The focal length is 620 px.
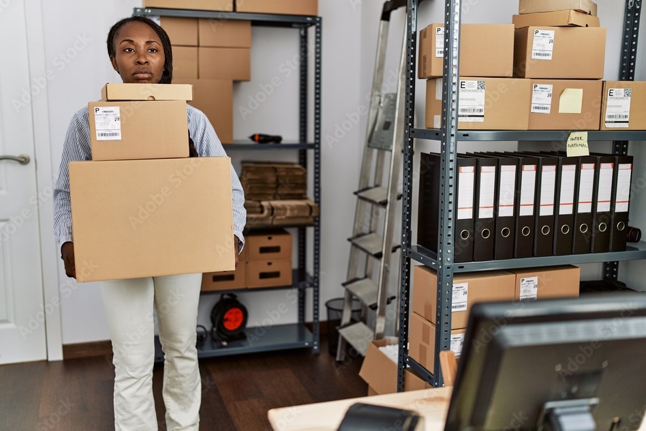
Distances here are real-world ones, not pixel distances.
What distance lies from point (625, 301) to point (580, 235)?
1.41m

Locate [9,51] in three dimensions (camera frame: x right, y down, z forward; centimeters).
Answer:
(-159, -83, 311)

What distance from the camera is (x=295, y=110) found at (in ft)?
11.9

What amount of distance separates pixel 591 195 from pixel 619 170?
5.6 inches

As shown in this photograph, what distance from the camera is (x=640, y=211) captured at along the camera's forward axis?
240cm

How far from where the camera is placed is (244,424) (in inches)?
104

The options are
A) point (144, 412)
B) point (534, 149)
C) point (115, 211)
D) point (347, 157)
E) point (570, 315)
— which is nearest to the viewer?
point (570, 315)

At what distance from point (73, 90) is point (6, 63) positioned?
34 centimetres

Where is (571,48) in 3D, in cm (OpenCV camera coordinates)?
(84, -57, 209)

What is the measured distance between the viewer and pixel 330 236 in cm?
383

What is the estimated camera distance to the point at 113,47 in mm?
2116

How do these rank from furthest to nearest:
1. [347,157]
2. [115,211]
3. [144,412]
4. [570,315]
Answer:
[347,157], [144,412], [115,211], [570,315]

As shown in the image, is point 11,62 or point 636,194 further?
point 11,62

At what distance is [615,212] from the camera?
7.35 ft

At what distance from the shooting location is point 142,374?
2.07m

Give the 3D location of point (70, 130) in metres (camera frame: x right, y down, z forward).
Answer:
(-0.83, -0.28, 2.02)

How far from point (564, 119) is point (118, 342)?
1.68 m

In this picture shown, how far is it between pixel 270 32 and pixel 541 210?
2009 millimetres

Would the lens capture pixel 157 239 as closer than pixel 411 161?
Yes

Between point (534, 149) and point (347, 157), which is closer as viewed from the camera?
point (534, 149)

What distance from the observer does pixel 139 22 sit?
2058 millimetres

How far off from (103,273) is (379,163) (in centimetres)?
193

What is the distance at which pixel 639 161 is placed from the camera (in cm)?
240
